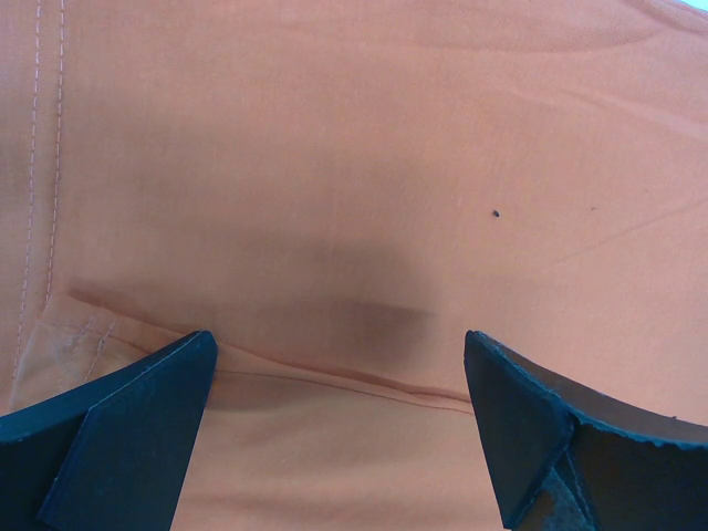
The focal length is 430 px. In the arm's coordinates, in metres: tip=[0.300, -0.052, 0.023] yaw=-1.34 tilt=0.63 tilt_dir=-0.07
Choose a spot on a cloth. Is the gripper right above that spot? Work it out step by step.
Cloth: pixel (277, 176)
Where the gripper would land: (331, 326)
Gap right in the picture ≈ -0.018 m
Gap up in the picture ≈ 0.056 m
Picture right, in the arm's axes = (cos(yaw), sin(yaw)) = (cos(-1.34), sin(-1.34)) = (0.229, -0.973)
Picture up, in the arm's axes = (-sin(yaw), cos(yaw)) = (0.973, 0.229)
Move = gap right × picture right + gap up × picture up = -0.018 × (0.229, -0.973) + 0.056 × (0.973, 0.229) = (0.050, 0.030) m
Target = tip + move = (0.300, -0.052) + (0.050, 0.030) = (0.350, -0.022) m
Distance to move = √(0.050² + 0.030²) = 0.058 m
Lined up (within 0.02 m)? 0.058 ≥ 0.02, so no
